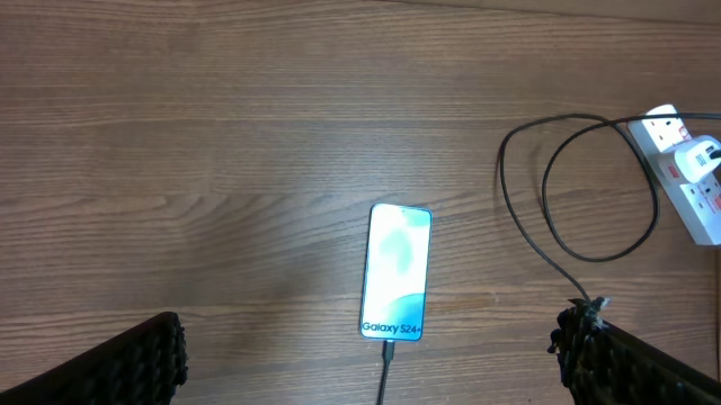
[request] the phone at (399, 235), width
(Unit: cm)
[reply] 7.4 cm
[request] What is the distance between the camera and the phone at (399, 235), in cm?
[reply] 44.4 cm
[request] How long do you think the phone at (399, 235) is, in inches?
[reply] 6.3 in
